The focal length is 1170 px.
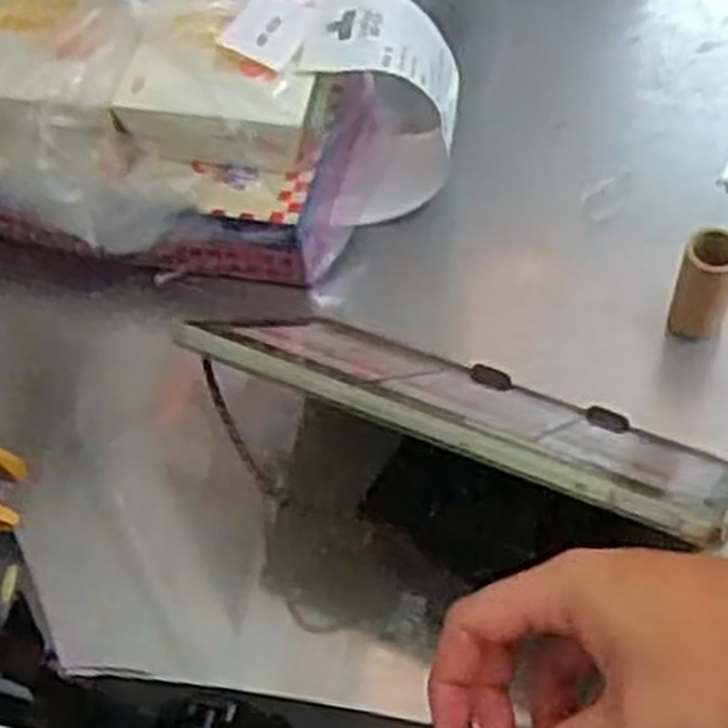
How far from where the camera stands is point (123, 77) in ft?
2.196

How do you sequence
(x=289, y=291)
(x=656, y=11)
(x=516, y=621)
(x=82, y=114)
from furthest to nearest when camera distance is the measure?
(x=656, y=11), (x=289, y=291), (x=82, y=114), (x=516, y=621)

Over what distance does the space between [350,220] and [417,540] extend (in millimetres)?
235

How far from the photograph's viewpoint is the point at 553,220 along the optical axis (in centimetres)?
71.6

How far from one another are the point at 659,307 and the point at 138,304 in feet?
1.060

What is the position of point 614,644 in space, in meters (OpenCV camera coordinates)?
(0.090, 0.101, 0.415)

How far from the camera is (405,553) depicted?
1.934 feet

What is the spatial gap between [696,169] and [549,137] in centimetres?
9.6

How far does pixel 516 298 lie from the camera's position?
686 millimetres

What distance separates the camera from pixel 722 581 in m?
0.398

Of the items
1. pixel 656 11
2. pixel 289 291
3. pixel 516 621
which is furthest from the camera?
pixel 656 11

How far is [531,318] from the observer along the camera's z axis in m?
0.676

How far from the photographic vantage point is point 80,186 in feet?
2.245

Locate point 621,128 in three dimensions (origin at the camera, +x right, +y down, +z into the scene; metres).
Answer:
(0.168, -0.153, 0.757)

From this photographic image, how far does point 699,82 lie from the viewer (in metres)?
0.788

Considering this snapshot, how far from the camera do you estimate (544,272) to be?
27.42 inches

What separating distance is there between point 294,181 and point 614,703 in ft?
1.240

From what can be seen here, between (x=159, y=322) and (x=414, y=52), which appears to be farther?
(x=159, y=322)

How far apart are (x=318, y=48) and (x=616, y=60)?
0.784ft

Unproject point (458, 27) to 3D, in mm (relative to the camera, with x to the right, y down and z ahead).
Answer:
(66, -233, 813)

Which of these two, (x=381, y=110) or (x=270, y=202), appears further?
(x=381, y=110)

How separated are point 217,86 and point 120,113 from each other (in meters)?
0.055

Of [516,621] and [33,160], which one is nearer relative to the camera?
[516,621]
